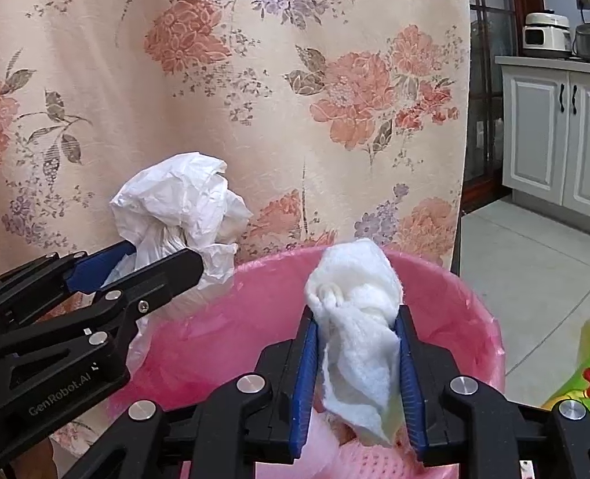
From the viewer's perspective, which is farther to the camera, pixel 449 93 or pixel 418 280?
pixel 449 93

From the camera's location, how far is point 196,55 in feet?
0.88

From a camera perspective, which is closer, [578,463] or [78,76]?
[578,463]

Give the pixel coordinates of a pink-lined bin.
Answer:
[473,312]

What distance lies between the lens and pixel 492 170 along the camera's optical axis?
177.9 cm

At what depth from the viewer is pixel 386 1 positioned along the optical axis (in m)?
0.33

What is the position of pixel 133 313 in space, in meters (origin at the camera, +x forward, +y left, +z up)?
(0.128, 0.064, -0.029)

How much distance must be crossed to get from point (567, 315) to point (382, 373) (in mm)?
1247

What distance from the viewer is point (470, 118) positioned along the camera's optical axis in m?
1.67

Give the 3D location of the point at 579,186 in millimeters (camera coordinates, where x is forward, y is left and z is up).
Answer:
(1200, -1248, 233)

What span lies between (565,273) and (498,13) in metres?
1.46

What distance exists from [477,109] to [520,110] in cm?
31.8

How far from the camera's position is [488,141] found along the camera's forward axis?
1731 mm

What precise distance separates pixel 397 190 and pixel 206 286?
1.074 feet

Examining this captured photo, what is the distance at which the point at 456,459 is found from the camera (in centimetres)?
6.0

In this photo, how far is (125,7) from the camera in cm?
25.3

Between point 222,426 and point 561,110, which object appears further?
point 561,110

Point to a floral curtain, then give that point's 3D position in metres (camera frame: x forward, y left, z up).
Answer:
(235, 20), at (0.267, 0.059, 0.188)

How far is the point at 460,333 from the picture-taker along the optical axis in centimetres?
21.7
